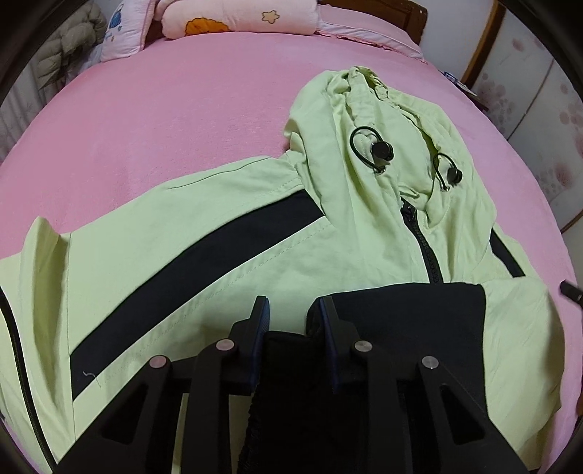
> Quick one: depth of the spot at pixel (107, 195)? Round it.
About 6 inches.
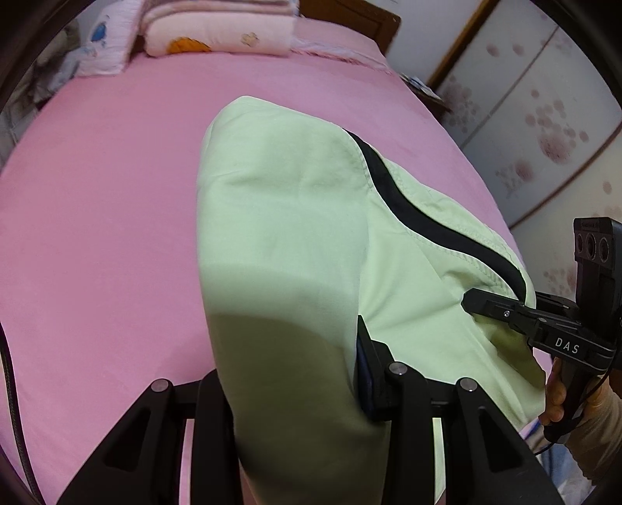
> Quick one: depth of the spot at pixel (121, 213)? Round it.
About 12 inches.
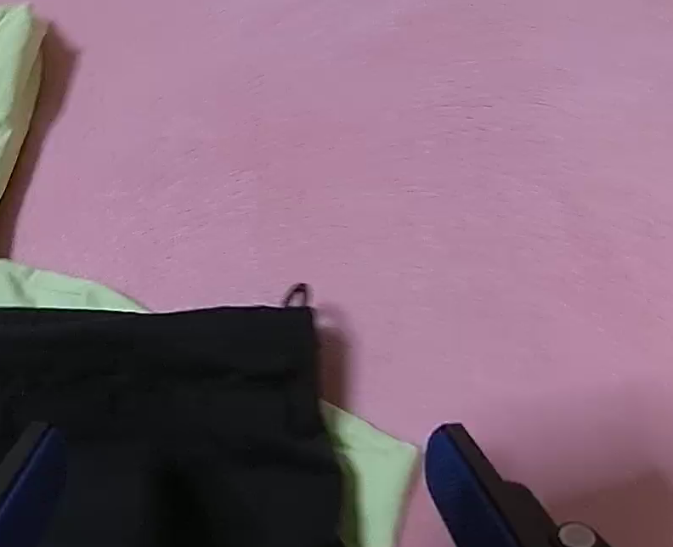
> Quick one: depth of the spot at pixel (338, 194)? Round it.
About 9 inches.
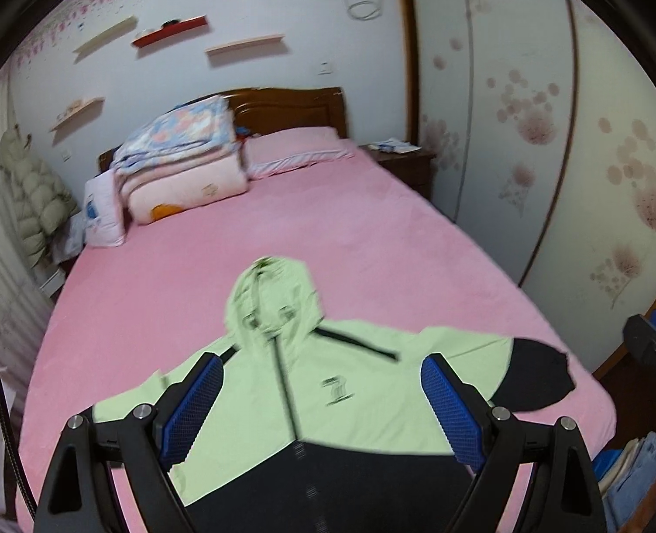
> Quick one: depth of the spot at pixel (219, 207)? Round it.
About 46 inches.
